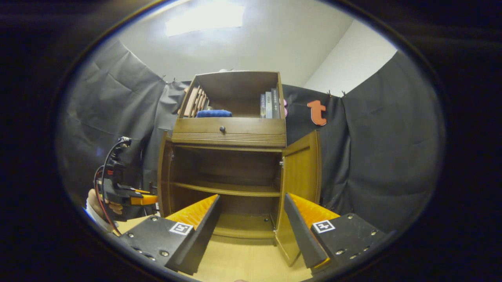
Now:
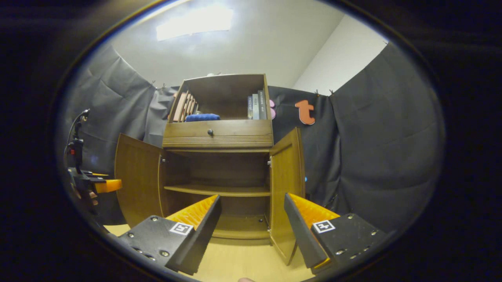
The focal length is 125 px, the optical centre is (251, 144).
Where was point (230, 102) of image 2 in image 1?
[242, 99]
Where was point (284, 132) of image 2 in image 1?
[298, 133]
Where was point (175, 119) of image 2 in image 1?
[186, 114]
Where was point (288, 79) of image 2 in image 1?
[300, 78]
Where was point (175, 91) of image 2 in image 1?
[186, 86]
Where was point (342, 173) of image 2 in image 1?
[350, 176]
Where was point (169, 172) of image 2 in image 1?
[178, 168]
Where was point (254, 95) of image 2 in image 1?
[267, 93]
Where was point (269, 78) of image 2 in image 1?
[282, 76]
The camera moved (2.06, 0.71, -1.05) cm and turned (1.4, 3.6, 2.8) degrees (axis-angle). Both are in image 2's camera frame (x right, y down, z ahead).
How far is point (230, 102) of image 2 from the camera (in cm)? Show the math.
In image 1: (242, 99)
Lens distortion: too large to triangulate
Depth ~ 104.5 cm
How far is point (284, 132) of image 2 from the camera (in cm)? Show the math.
In image 1: (298, 133)
Lens distortion: small
With the camera's turn undone = (298, 133) rotated by (-1.4, -3.6, -2.8) degrees = (289, 134)
Shift in x = 289 - 284 = 5 px, too small to triangulate
Depth ~ 102.2 cm
